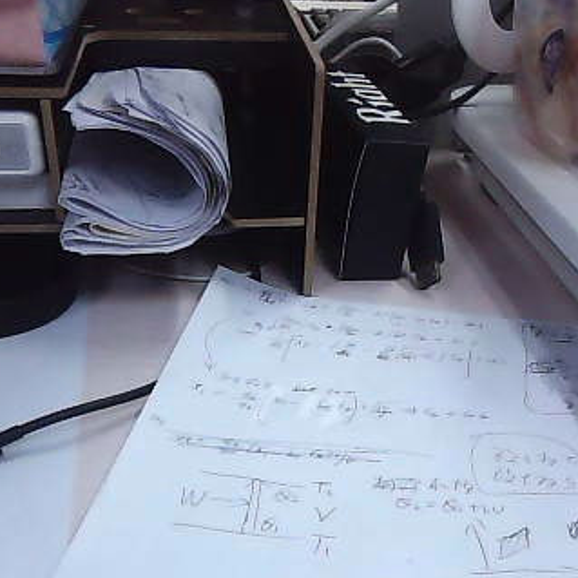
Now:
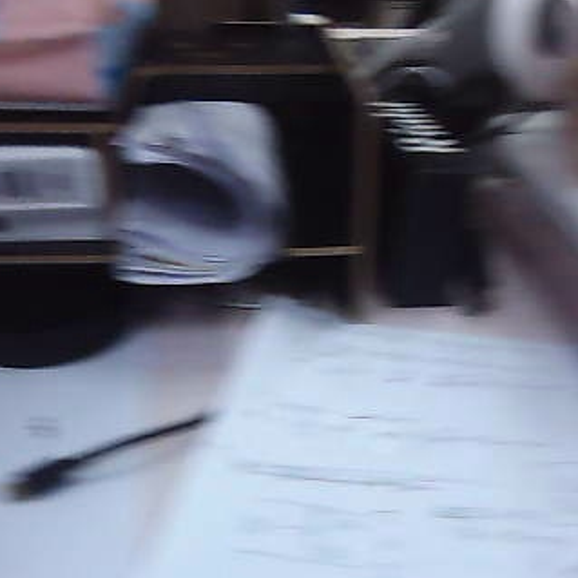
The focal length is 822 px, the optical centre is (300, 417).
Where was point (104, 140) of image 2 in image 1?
[48, 105]
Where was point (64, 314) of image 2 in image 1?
[2, 284]
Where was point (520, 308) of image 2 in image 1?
[467, 282]
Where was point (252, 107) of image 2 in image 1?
[203, 75]
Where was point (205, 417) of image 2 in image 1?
[144, 390]
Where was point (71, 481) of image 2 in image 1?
[0, 456]
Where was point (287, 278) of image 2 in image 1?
[231, 249]
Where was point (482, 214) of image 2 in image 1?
[436, 188]
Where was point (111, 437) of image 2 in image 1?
[48, 410]
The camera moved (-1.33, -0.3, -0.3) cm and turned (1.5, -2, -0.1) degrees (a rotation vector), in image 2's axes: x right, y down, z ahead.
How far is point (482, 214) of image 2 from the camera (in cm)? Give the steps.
Same point in image 1: (436, 188)
Lens distortion: small
Without the rotation = (436, 188) rotated by (-1.5, 2, 0.1) degrees = (465, 210)
Parallax in x = 465 - 482 = -17 px
Pixels from centre = 465 - 300 = 165 px
Depth = (focal length × move right - pixels from centre × move ahead) / parallax = (822 × (-1.33) - 165 × (-0.3)) / (-17) = (-1093.26 - (-49.5)) / (-17) = -1043.76 / (-17) = 61.4 cm
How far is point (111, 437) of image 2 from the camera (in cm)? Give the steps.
Same point in image 1: (48, 410)
Lens distortion: small
Without the rotation = (48, 410) rotated by (-1.5, 2, 0.1) degrees = (79, 431)
Parallax in x = 79 - 111 = -32 px
Pixels from centre = 79 - 300 = -221 px
Depth = (focal length × move right - pixels from centre × move ahead) / parallax = (822 × (-1.33) - (-221) × (-0.3)) / (-32) = (-1093.26 - 66.3) / (-32) = -1159.56 / (-32) = 36.2 cm
